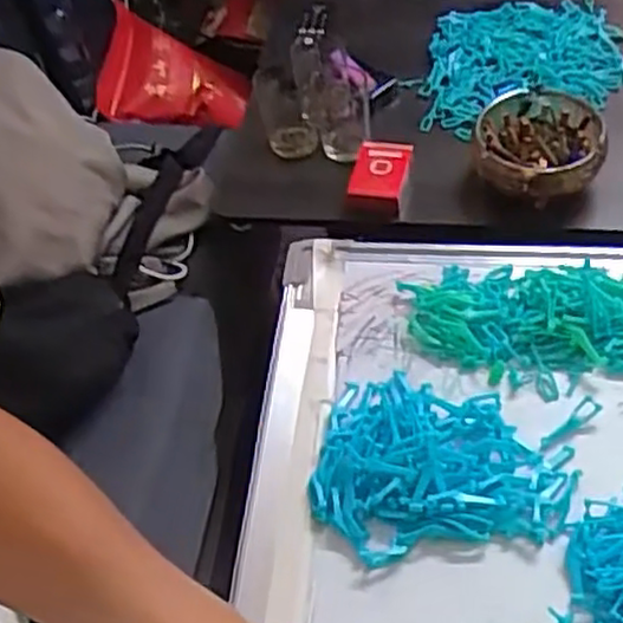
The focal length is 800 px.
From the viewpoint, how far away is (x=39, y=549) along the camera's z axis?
0.389 metres

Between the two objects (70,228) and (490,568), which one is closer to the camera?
(490,568)

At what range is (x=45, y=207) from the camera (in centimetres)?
89.9

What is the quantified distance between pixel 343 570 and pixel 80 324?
47.8cm

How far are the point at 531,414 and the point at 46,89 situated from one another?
72.3 cm

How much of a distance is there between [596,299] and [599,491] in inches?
5.82

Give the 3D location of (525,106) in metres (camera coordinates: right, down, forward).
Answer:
(0.240, -0.227, 0.884)

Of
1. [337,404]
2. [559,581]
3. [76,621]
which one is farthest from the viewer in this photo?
[337,404]

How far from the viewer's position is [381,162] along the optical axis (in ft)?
2.922

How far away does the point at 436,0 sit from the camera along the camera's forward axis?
1187mm

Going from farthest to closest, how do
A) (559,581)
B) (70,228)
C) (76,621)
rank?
(70,228)
(559,581)
(76,621)

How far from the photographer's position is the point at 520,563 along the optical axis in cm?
47.3

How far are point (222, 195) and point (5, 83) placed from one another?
0.267 meters

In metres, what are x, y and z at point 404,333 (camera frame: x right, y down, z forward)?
(0.072, 0.017, 0.603)

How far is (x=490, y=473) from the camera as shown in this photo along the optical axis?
0.500 meters

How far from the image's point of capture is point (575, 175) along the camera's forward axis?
79.7 cm

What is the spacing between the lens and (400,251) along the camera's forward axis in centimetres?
65.4

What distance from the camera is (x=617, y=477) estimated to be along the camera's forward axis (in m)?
0.499

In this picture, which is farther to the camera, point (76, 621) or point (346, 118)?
point (346, 118)

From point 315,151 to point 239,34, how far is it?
108.4cm

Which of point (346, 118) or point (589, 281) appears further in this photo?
point (346, 118)

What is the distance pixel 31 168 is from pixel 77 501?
58.4 centimetres

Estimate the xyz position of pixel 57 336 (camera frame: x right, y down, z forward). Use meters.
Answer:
(-0.249, 0.028, 0.857)
